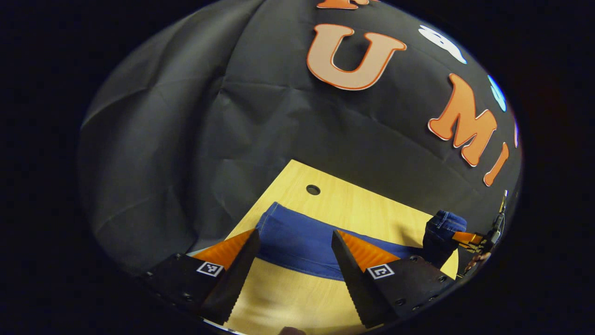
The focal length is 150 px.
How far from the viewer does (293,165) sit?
2.138 ft

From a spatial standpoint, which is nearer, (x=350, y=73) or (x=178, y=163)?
(x=350, y=73)

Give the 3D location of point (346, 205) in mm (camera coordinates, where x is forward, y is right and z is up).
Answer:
(519, 183, -161)

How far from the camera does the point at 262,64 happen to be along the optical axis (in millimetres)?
404

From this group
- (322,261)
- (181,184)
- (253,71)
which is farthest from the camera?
(181,184)

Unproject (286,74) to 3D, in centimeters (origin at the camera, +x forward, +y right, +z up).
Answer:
(43.2, -3.9, 37.6)

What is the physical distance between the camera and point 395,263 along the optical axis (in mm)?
60

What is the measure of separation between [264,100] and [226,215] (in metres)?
0.742

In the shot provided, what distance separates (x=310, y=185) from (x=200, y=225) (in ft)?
2.459

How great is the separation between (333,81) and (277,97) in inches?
8.64

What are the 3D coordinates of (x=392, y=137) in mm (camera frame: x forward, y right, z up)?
(425, 324, 119)

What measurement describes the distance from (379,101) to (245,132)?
52.5cm

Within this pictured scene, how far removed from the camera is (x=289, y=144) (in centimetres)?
63.2

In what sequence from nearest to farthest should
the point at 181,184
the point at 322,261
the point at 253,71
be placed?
the point at 322,261 → the point at 253,71 → the point at 181,184

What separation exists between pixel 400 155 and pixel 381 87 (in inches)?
11.08

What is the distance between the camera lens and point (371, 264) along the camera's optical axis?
7.2 centimetres

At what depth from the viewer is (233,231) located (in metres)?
0.322

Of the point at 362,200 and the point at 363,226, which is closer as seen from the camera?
the point at 363,226

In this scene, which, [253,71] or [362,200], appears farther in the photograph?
[362,200]

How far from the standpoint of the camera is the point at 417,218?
0.523 metres

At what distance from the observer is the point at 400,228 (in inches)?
18.14

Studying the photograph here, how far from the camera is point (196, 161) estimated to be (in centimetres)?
54.4

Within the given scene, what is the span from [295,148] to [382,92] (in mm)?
427
